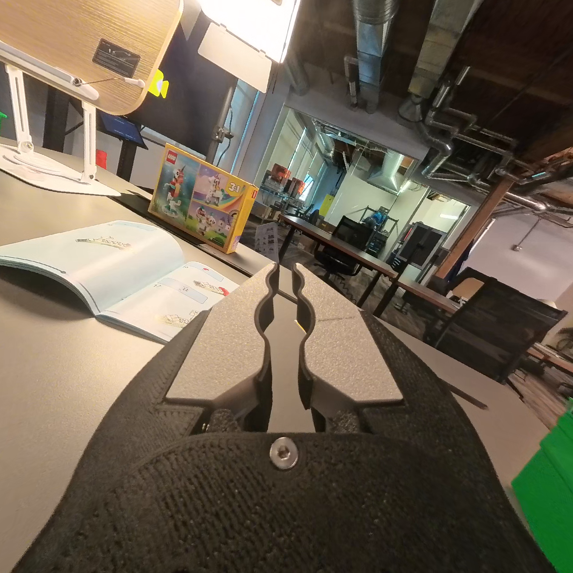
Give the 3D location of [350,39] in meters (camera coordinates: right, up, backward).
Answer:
(0.894, 3.462, -3.374)

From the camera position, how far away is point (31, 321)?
17.2 centimetres

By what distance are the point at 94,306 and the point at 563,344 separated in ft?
21.90

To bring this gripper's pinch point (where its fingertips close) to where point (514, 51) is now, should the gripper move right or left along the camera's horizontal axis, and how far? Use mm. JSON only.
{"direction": "right", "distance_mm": 2488}

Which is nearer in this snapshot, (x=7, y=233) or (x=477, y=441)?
(x=477, y=441)

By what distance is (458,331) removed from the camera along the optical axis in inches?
67.47

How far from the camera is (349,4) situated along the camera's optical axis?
287.7 cm

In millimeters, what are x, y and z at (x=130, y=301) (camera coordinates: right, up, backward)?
(-149, -14, -230)

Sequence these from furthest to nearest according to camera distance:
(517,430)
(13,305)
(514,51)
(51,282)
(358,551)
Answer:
(514,51), (517,430), (51,282), (13,305), (358,551)

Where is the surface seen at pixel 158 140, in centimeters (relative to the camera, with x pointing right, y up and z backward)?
(-164.6, 187.6, -309.4)

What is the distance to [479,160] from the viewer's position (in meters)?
4.13

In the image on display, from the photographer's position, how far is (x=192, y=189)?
0.47m

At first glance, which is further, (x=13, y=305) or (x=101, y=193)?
(x=101, y=193)

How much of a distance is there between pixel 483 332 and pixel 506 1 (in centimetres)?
311.4

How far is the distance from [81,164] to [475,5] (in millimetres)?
3142

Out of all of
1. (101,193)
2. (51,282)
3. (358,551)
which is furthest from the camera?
(101,193)

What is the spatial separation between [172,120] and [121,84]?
61.97 inches

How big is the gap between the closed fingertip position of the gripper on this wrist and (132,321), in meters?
0.15

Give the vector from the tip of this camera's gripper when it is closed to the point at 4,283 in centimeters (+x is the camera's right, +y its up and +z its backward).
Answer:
(-22.3, -1.2, -3.7)

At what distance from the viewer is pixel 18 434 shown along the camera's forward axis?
0.382 feet

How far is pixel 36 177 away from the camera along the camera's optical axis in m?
0.40

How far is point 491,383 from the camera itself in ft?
1.60

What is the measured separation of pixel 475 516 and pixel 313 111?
5695mm

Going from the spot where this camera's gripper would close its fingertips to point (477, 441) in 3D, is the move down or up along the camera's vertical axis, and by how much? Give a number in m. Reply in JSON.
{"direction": "down", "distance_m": 0.049}

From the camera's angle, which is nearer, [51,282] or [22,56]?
[51,282]

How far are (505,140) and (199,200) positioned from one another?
5127mm

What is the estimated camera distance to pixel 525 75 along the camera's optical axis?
2733 mm
